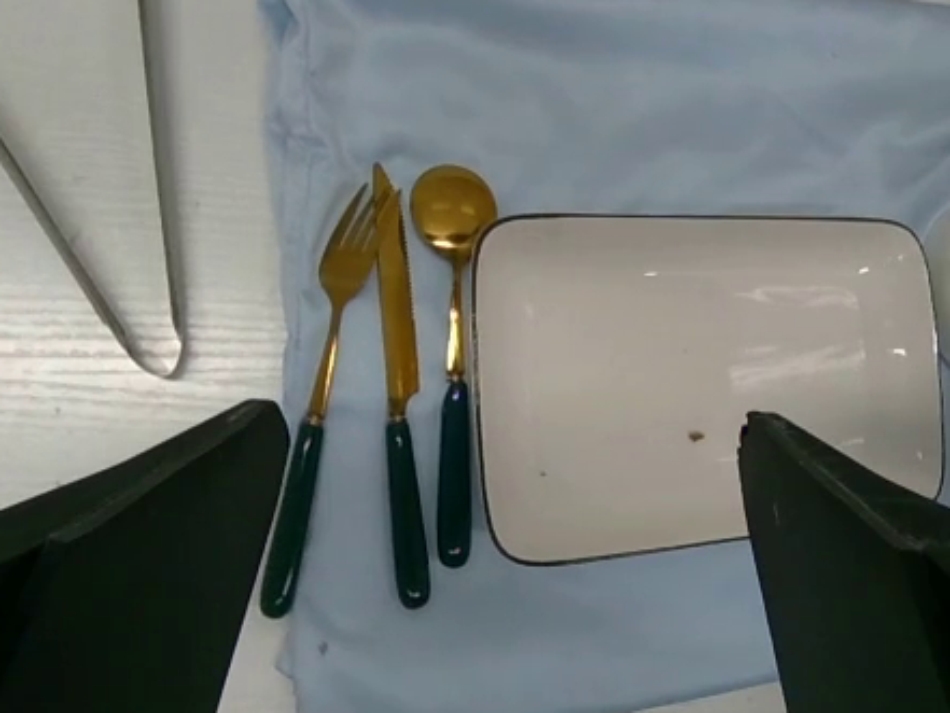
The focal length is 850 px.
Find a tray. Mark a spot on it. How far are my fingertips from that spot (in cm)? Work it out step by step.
Where the fingertips would meet: at (506, 425), depth ≈ 14.9 cm
Tray: at (634, 334), depth ≈ 40.3 cm
Forward = object depth - fingertip depth = 40.3 - 14.9 = 25.4 cm
Right of the fingertips ≈ 5.1 cm
Down from the fingertips ≈ -1.5 cm
Straight-line distance = √(forward² + right² + down²) = √(25.4² + 5.1² + (-1.5)²) = 26.0 cm
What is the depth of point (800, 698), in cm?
11.5
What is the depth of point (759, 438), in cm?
13.9
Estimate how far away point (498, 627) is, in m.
0.38
